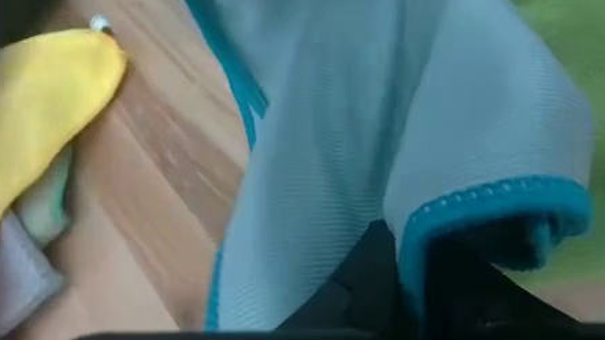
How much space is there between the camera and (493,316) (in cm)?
5.9

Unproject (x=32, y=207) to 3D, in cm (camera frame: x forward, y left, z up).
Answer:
(28.6, 16.0, -2.2)

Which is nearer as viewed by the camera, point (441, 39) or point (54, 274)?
point (441, 39)

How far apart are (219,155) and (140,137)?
6.5cm

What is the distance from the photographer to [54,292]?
28.4cm

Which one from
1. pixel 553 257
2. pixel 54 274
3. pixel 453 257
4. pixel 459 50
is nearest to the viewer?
pixel 453 257

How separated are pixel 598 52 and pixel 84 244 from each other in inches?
11.04

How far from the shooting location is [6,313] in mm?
278

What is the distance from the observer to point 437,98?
107 millimetres

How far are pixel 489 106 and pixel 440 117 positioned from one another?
0.012m

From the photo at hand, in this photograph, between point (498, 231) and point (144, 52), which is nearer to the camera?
point (498, 231)

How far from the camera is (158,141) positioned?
268 mm

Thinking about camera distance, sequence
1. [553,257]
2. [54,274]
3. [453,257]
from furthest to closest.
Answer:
[54,274], [553,257], [453,257]

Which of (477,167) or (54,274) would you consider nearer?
(477,167)

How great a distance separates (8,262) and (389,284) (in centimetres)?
27.9

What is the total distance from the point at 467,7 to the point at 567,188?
2.47 inches

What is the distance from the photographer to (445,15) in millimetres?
125

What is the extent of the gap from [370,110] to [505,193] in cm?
6.5

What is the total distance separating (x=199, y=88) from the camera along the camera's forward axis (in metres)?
0.259

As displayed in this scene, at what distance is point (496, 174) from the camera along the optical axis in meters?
0.083

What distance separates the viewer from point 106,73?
29.6 cm

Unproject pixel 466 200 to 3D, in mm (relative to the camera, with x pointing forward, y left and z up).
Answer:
(83, -32, -6)

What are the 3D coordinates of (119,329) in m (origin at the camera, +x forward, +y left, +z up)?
(0.250, 0.096, -0.085)
